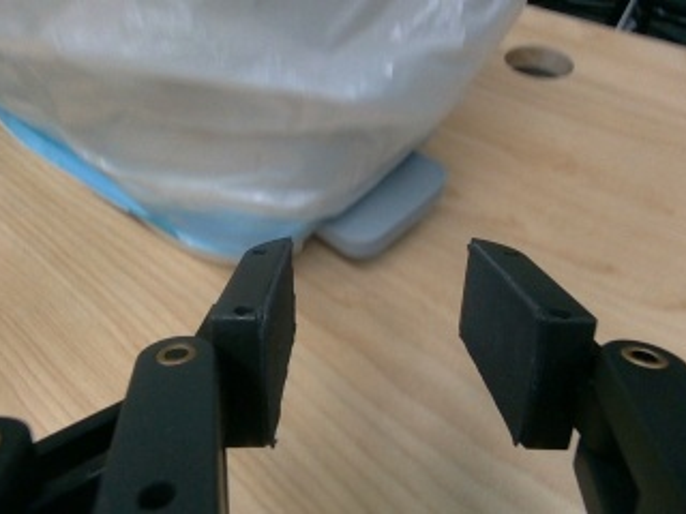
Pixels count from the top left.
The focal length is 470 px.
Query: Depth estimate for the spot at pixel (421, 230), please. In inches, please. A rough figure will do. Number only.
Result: 10
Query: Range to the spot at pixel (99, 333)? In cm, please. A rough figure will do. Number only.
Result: 20
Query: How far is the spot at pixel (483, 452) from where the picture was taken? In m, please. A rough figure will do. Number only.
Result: 0.17
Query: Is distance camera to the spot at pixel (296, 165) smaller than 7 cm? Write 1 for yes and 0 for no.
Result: 0
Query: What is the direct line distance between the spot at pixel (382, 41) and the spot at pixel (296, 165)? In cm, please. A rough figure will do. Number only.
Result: 5
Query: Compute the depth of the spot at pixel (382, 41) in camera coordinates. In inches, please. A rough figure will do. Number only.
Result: 5
